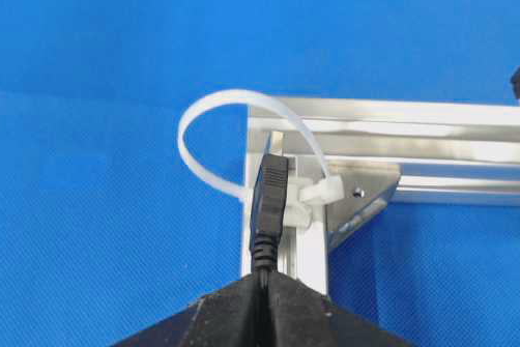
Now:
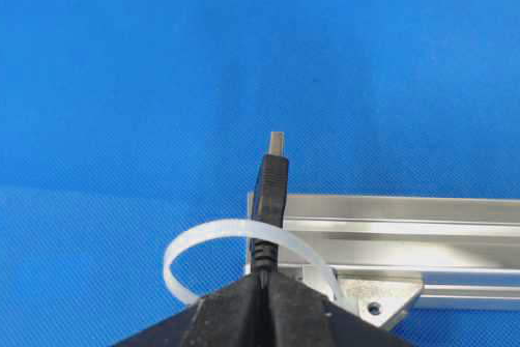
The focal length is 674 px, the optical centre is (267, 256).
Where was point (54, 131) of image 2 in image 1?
[73, 48]
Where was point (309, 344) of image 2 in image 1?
on the gripper
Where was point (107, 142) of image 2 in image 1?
[121, 58]
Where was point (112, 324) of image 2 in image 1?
[128, 212]
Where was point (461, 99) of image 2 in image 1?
[442, 26]
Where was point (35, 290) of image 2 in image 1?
[60, 183]
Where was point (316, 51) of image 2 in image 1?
out of view
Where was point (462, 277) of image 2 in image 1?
[434, 168]
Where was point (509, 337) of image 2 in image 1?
[475, 227]
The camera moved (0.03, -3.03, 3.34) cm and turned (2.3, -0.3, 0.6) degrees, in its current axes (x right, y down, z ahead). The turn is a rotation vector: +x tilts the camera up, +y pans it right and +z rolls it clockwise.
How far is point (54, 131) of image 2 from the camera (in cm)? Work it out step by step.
In image 1: (73, 48)
Lens distortion: small
Corrected for the turn = (73, 48) rotated by (-2.3, 0.3, -0.6) degrees = (77, 80)
Disparity in y = 80 - 131 = -51 px
Pixels from centre = 80 - 256 = -176 px
Depth = (focal length × move down - pixels from centre × move ahead) / disparity = (674 × (-3.03) - (-176) × 3.34) / (-51) = (-2042.22 - (-587.84)) / (-51) = -1454.38 / (-51) = 28.5 cm
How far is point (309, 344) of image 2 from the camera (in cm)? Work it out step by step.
In image 1: it moves with the camera, so can't triangulate
Estimated depth ≈ 10.4 cm
